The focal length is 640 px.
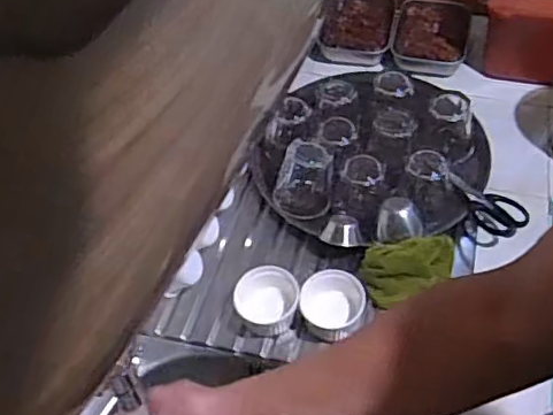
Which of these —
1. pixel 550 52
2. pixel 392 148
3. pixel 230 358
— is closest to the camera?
pixel 230 358

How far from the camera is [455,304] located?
0.48m

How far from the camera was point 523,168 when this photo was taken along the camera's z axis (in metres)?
0.93

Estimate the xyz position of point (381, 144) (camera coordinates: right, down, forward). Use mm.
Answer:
(148, -89, 894)

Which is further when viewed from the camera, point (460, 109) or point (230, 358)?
point (460, 109)

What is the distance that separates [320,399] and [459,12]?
32.81 inches

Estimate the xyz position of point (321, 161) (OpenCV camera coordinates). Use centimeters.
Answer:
(6.1, -6.2, 86.0)

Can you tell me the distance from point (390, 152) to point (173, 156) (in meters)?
0.78

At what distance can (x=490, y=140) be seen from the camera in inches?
37.50

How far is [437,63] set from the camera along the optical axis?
3.416 feet

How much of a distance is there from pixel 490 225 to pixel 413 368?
0.40m

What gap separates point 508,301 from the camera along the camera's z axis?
469 millimetres

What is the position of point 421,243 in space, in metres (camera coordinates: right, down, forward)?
(0.182, 0.045, 0.799)

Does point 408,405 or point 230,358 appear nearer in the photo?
point 408,405

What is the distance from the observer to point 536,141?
96.4 centimetres

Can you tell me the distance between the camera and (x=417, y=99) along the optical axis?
942 mm

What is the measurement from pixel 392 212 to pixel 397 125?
15.3cm

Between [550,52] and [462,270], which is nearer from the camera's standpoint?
[462,270]

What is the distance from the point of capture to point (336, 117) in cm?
89.5

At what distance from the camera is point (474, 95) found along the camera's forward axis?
1017mm

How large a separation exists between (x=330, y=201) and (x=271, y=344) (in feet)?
0.67

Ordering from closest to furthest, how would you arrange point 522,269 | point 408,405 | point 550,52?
point 522,269, point 408,405, point 550,52

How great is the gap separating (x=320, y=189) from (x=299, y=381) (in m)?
0.35
